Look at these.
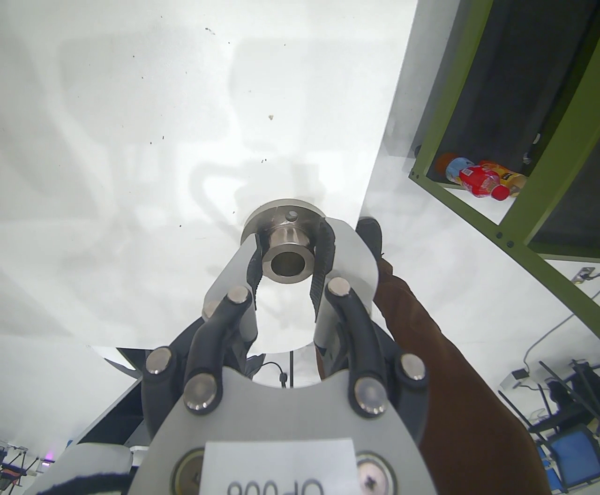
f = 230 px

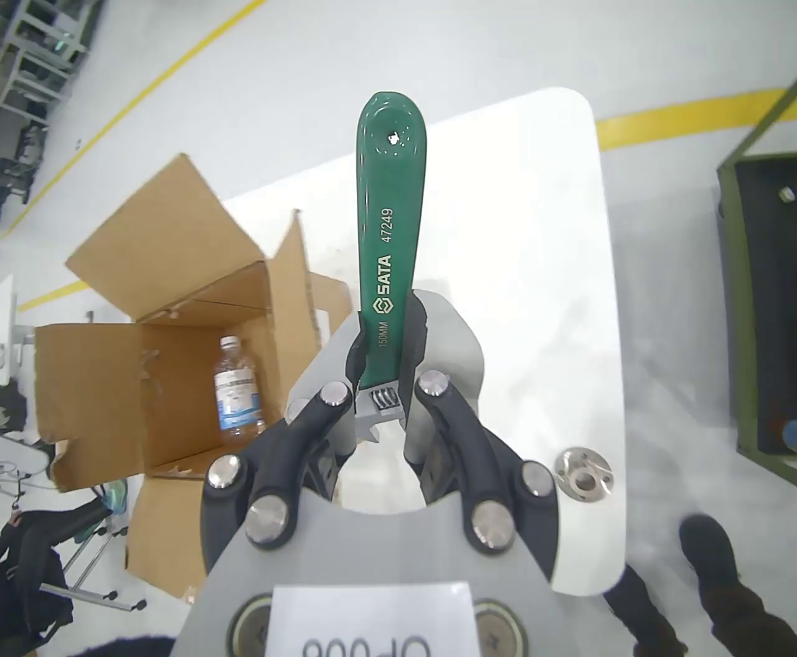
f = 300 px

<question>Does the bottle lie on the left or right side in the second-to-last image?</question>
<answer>right</answer>
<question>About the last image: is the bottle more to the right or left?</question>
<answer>left</answer>
